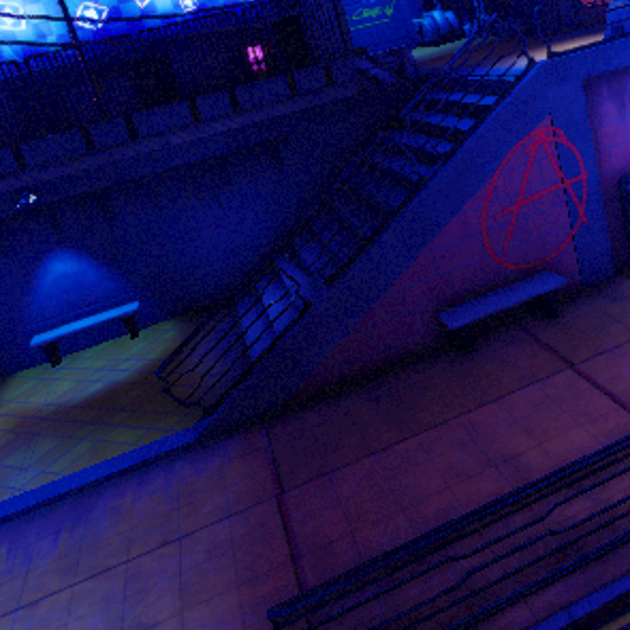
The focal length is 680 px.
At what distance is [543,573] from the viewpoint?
7861mm

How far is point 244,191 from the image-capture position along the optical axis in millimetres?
17784

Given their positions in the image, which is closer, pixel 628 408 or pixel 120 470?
pixel 628 408

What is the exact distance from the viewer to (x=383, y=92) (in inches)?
688

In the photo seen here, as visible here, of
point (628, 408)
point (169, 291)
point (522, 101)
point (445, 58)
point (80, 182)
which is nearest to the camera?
point (628, 408)

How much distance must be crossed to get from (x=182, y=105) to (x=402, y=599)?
12.7 meters

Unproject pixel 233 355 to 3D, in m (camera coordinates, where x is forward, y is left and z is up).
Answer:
(15.39, 1.60, -0.72)

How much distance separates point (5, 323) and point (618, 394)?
1414 centimetres

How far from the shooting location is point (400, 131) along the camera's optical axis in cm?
1718

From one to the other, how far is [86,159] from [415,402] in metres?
10.1

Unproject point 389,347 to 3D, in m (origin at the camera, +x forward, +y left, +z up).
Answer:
(12.90, -1.46, -0.51)

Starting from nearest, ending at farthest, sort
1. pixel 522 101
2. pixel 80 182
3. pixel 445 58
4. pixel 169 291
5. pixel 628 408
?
pixel 628 408
pixel 522 101
pixel 80 182
pixel 169 291
pixel 445 58

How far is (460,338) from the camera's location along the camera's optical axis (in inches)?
501

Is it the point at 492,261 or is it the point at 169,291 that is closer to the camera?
the point at 492,261

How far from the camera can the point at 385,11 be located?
95.4ft

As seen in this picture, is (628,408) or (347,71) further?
(347,71)

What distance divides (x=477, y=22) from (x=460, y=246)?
1689cm

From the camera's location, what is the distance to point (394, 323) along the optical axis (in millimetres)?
12754

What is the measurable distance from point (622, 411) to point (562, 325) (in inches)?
114

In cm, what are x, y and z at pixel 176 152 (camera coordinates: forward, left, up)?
(1708, 331, 410)

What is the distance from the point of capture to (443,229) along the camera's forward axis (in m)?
12.3

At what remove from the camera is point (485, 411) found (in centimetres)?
1084

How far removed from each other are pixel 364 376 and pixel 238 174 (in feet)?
23.7
